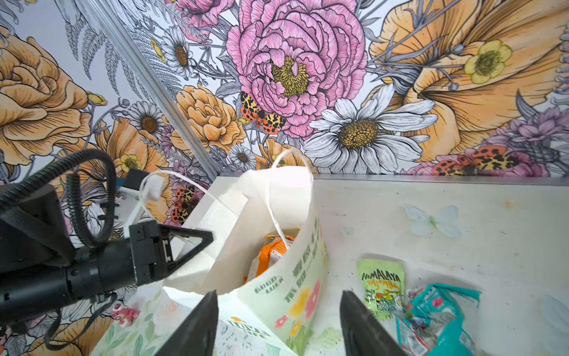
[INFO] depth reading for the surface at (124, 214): 280 millimetres.
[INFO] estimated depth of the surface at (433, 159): 515 millimetres.
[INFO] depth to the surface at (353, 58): 425 millimetres.
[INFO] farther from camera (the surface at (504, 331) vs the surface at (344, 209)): The surface at (344, 209).
